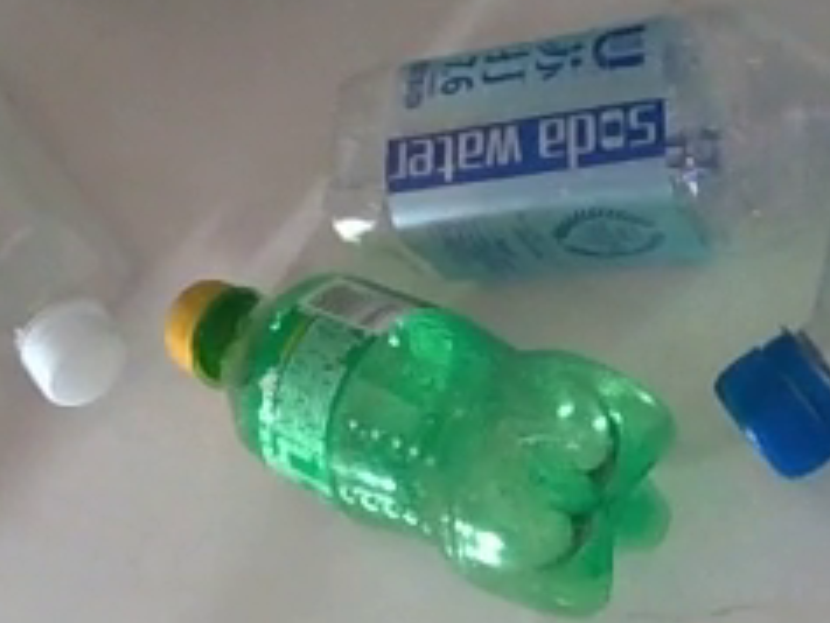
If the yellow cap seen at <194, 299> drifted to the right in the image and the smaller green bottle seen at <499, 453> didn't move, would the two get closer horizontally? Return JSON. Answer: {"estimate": "yes"}
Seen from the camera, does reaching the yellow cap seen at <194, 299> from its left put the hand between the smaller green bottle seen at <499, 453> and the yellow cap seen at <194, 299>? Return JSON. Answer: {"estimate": "no"}
